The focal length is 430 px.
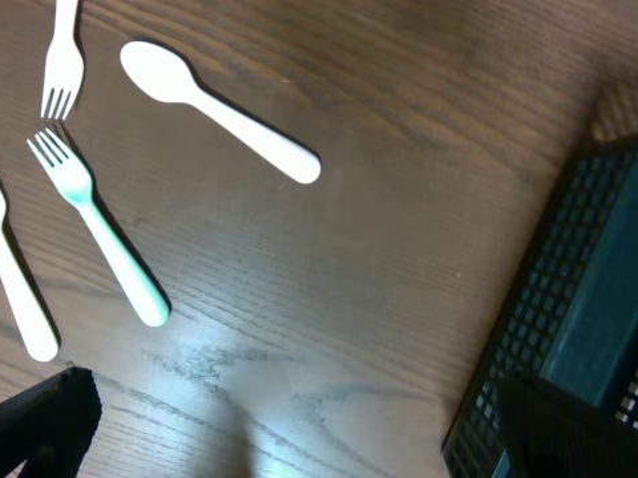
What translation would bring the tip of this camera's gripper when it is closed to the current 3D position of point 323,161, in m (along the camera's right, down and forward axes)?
(0.010, -0.091, 0.224)

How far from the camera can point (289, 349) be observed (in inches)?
13.04

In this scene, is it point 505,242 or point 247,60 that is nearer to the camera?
point 247,60

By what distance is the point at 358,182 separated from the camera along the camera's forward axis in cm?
32.2

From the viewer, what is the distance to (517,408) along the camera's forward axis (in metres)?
0.090

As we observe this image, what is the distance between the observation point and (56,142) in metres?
0.300

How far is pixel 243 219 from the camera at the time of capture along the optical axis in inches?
12.52

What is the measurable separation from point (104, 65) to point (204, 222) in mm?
133

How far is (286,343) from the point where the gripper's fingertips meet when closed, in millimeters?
241

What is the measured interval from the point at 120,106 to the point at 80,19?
6.7cm

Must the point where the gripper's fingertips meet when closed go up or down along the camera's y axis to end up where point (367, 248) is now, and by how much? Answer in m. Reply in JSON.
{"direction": "up", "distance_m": 0.026}

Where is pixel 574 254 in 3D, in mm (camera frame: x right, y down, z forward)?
(157, 9, 275)

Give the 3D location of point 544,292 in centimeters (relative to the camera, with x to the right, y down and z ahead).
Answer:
(14.8, 3.6, 29.3)

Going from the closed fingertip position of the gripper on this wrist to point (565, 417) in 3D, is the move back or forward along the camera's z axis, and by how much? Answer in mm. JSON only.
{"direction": "back", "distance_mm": 20}

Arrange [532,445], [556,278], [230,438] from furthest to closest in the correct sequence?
[230,438] → [556,278] → [532,445]

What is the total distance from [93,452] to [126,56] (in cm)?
30.3

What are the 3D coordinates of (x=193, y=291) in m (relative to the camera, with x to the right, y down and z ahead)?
(-0.095, 0.040, 0.321)

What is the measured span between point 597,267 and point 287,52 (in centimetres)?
24.2

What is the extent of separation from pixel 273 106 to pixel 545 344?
238mm

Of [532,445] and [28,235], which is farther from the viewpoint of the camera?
[28,235]

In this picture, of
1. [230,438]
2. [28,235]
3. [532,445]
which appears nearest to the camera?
[532,445]

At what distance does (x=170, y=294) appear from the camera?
319mm

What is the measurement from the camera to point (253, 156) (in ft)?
1.029

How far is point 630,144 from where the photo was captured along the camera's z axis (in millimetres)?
260

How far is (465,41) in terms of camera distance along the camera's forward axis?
0.318 meters

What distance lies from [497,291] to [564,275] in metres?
0.066

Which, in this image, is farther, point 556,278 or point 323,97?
point 323,97
